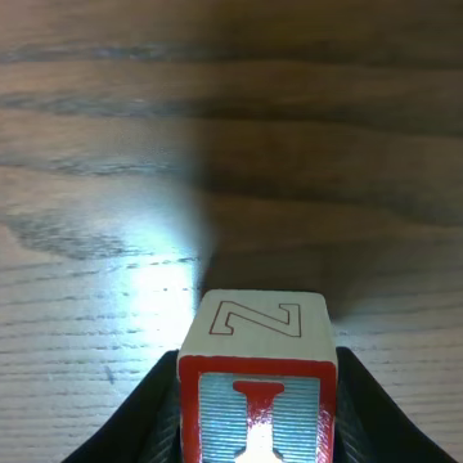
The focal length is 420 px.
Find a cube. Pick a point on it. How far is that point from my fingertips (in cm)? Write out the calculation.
Where the fingertips would meet: pixel (248, 383), depth ≈ 9.5 cm
Cube: pixel (257, 354), depth ≈ 7.8 cm
Ahead = object depth - fingertip depth = 7.8 - 9.5 = -1.7 cm
Right of the fingertips ≈ 0.2 cm
Down from the fingertips ≈ -1.2 cm
Total distance = sqrt(ahead^2 + right^2 + down^2) = sqrt((-1.7)^2 + 0.2^2 + (-1.2)^2) = 2.1 cm
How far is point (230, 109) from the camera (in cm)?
9.0
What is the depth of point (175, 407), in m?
0.081
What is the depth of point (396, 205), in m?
0.096
